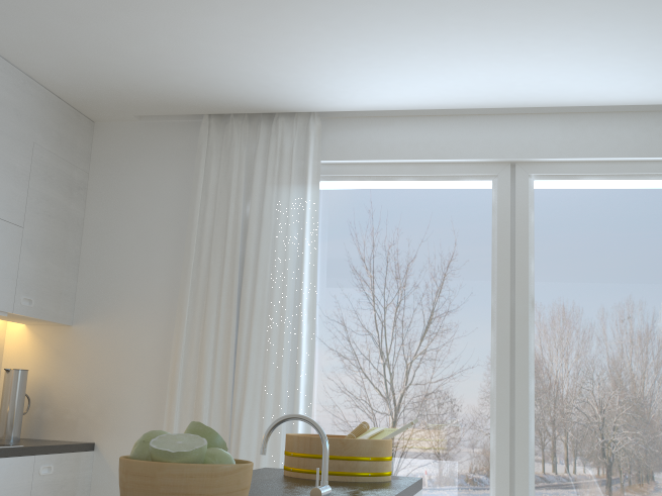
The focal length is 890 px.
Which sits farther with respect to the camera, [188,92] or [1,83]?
[188,92]

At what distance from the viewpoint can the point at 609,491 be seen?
4247mm

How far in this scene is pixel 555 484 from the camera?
14.1 feet

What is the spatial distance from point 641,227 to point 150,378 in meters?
2.61

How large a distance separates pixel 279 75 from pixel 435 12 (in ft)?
3.23

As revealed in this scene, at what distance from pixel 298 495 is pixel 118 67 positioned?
2.49 metres

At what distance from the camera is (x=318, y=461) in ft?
9.81

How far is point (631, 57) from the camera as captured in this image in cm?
379

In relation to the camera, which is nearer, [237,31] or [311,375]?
[237,31]

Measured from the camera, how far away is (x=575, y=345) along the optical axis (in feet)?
14.4

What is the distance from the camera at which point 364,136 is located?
4.70 metres

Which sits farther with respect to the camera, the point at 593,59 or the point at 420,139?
the point at 420,139

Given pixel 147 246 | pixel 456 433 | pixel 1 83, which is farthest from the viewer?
pixel 147 246

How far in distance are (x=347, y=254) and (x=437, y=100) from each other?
0.93 meters

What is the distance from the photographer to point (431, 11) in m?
3.44

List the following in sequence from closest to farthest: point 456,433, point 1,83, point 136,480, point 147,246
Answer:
point 136,480 < point 1,83 < point 456,433 < point 147,246

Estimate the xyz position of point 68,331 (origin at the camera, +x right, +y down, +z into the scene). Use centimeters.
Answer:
(-142, 45, 483)

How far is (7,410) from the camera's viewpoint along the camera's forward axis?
4.57m

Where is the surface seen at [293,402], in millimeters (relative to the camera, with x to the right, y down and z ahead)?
(-185, 762, 4451)

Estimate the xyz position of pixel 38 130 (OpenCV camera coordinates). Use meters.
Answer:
(-1.46, -0.59, 4.44)

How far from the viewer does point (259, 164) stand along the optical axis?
4718 millimetres

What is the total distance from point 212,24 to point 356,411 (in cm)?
205

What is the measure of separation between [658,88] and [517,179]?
31.9 inches
